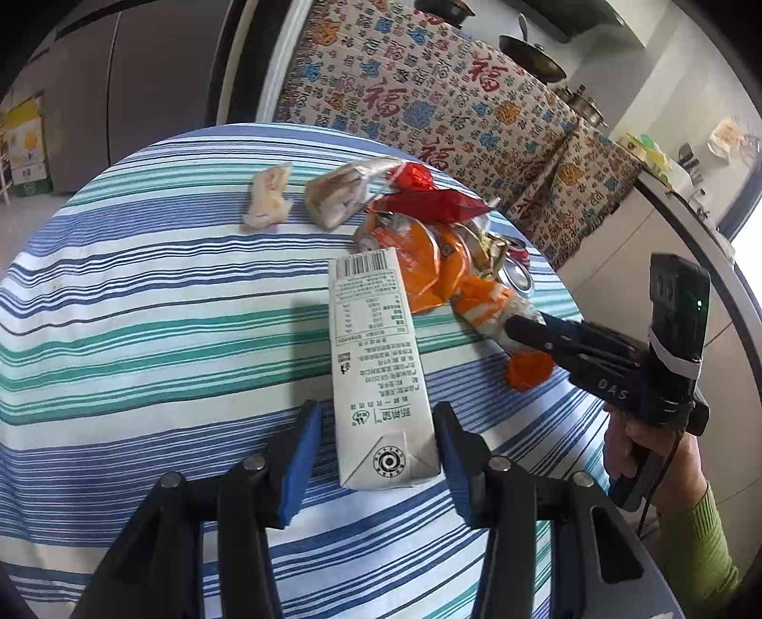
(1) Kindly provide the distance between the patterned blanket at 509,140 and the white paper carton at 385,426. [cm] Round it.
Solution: 102 centimetres.
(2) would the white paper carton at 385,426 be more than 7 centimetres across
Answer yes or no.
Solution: No.
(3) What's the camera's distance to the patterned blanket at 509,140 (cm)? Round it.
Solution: 75 centimetres.
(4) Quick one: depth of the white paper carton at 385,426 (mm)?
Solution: 107 millimetres.
